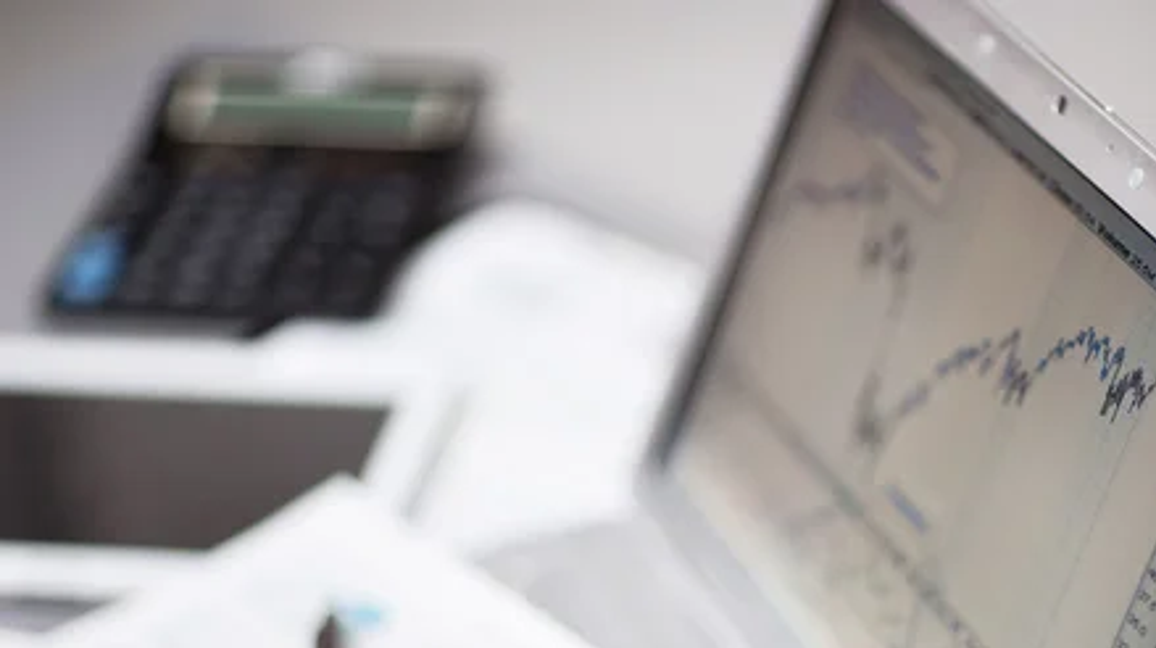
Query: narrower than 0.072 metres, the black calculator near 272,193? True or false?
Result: false
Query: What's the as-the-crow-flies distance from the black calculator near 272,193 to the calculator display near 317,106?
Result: 0.07 metres
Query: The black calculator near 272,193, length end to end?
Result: 0.20 metres
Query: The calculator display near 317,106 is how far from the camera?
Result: 1.31 metres
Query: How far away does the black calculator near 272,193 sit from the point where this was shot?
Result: 1.26 metres
